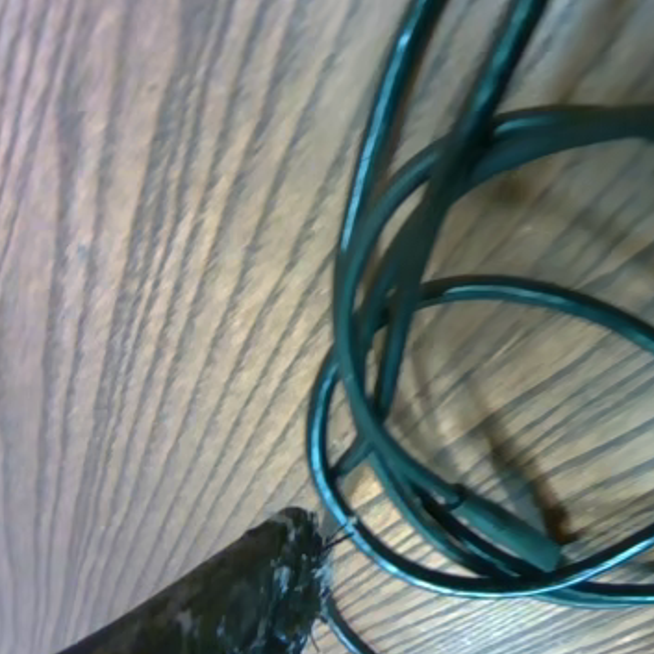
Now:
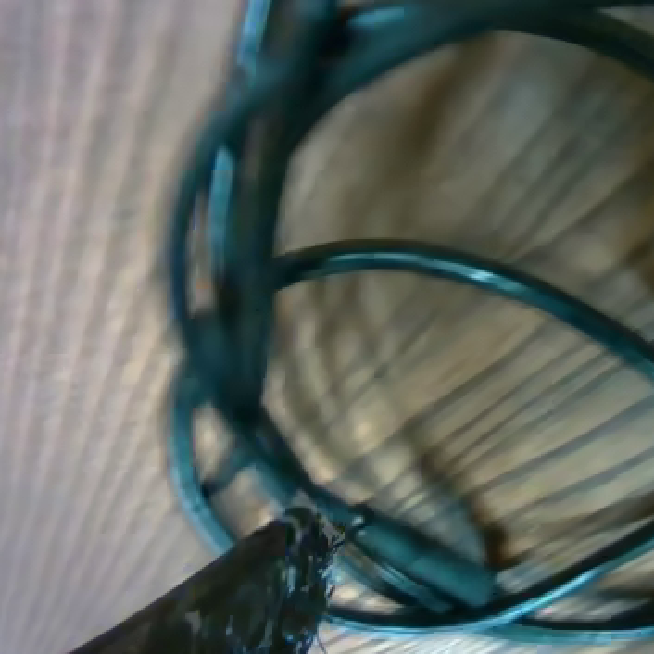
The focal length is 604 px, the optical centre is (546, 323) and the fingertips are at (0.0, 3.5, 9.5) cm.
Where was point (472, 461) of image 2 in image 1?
[540, 451]
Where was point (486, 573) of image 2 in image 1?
[553, 545]
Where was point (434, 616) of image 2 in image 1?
[509, 582]
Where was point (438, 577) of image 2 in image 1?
[515, 547]
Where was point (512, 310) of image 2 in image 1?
[579, 326]
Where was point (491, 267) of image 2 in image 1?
[563, 293]
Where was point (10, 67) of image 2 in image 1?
[171, 134]
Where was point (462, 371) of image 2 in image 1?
[535, 375]
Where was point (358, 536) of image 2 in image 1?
[451, 513]
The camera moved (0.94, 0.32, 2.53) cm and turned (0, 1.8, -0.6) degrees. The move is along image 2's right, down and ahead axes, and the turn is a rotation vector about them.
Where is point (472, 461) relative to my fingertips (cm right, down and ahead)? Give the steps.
Same point in image 1: (540, 451)
Lens distortion: small
Corrected for the turn = (540, 451) rotated by (0, -1.8, 0.6) degrees = (520, 451)
Disparity in x = 520 − 472 = 48 px
Pixels from centre = 520 − 546 = -26 px
Depth = (focal length × move right − pixels from centre × move ahead) ÷ disparity = (604 × 0.94 − (-26) × 2.53) ÷ 48 = (567.76 − (-65.78)) ÷ 48 = 633.54 ÷ 48 = 13.2 cm
Right of the camera = (x − centre x) × depth ÷ focal length = (472 − 546) × 13.2 ÷ 604 = -1.6 cm
Down from the camera = (y − centre y) × depth ÷ focal length = (461 − 323) × 13.2 ÷ 604 = 3.0 cm
Offset = (right, down, depth) − fingertips = (-1.6, 3.0, 13.2) − (0.0, 3.5, 9.5) = (-1.6, -0.5, 3.7) cm
Between the fingers? no
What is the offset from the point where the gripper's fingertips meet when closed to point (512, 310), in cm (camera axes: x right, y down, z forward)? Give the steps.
Same point in image 1: (579, 326)
Lens distortion: small
Corrected for the turn = (579, 326) rotated by (0, -1.8, 0.6) degrees = (560, 326)
Disparity in x = 560 − 512 = 48 px
Pixels from centre = 560 − 546 = 14 px
Depth = (focal length × move right − pixels from centre × move ahead) ÷ disparity = (604 × 0.94 − 14 × 2.53) ÷ 48 = (567.76 − 35.42) ÷ 48 = 532.34 ÷ 48 = 11.1 cm
Right of the camera = (x − centre x) × depth ÷ focal length = (512 − 546) × 11.1 ÷ 604 = -0.6 cm
Down from the camera = (y − centre y) × depth ÷ focal length = (310 − 323) × 11.1 ÷ 604 = -0.2 cm
Offset = (right, down, depth) − fingertips = (-0.6, -0.2, 11.1) − (0.0, 3.5, 9.5) = (-0.6, -3.7, 1.6) cm
Between the fingers? no
